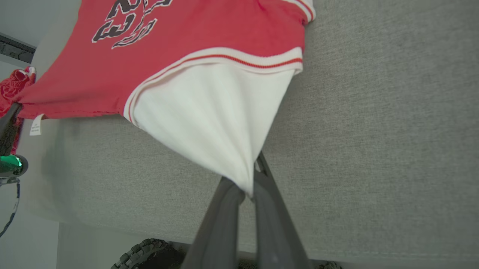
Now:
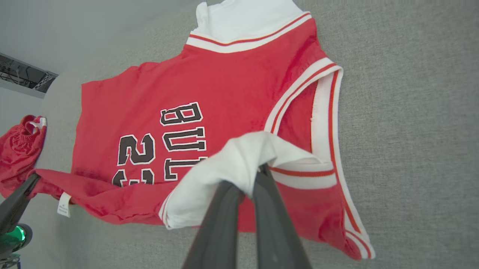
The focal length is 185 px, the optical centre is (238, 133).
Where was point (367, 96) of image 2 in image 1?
out of view
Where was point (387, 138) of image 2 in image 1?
out of view
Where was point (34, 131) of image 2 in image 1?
[24, 78]
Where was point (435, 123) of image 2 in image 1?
out of view
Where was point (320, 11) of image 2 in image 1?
out of view
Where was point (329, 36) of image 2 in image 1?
out of view
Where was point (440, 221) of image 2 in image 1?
[390, 26]
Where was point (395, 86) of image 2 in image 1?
out of view
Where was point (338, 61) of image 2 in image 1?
out of view
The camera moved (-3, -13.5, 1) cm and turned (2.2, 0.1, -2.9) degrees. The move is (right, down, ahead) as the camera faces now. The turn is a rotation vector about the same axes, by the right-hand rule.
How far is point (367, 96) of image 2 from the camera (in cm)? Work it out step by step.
In image 1: out of view, so can't triangulate
Depth by eye ≈ 16.1 cm
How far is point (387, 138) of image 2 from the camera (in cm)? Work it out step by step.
In image 1: out of view, so can't triangulate
Depth by eye ≈ 14.9 cm
